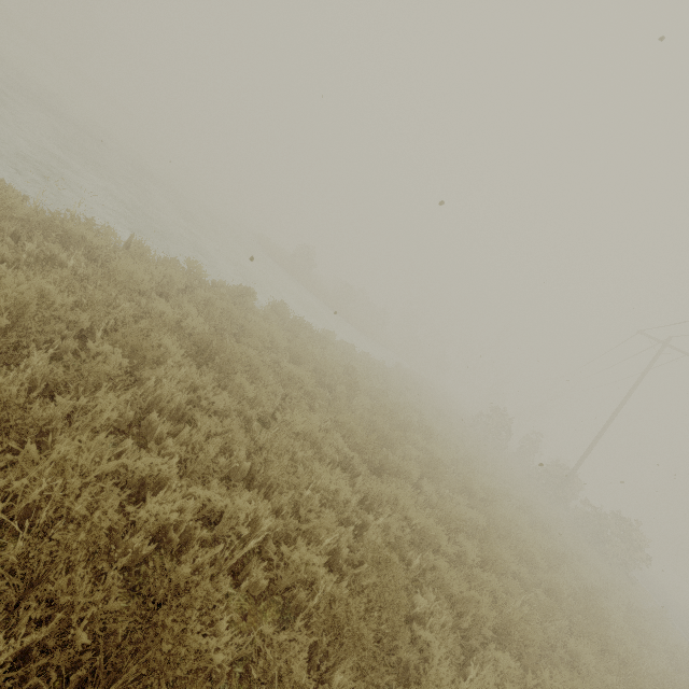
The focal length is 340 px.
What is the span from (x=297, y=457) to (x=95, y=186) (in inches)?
443

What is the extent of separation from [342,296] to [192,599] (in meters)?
34.2

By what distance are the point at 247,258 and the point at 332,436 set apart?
53.6 ft

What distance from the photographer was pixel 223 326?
23.6ft

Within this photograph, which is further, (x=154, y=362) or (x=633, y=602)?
(x=633, y=602)

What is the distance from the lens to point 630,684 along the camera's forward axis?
19.0ft

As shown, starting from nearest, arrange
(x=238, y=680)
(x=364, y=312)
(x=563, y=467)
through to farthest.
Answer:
(x=238, y=680) < (x=563, y=467) < (x=364, y=312)

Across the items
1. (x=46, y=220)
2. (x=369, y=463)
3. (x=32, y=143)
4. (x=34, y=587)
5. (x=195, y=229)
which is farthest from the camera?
(x=195, y=229)

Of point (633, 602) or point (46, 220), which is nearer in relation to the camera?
point (46, 220)

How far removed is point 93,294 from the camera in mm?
4441

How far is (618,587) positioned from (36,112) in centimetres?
2743

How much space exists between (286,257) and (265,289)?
18.3 meters

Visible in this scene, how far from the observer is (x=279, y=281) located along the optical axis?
21984mm

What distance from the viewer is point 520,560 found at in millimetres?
8453

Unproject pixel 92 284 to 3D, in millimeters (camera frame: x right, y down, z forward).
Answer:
(-3704, -877, 5055)

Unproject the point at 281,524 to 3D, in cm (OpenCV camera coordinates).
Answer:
(-68, 195, 373)

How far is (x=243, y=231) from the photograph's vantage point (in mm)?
30969

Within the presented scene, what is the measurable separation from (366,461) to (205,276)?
5.87 m

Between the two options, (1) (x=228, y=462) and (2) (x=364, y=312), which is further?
(2) (x=364, y=312)

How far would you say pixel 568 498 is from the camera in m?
21.0

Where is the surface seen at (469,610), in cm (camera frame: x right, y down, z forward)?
(168, 358, 462)
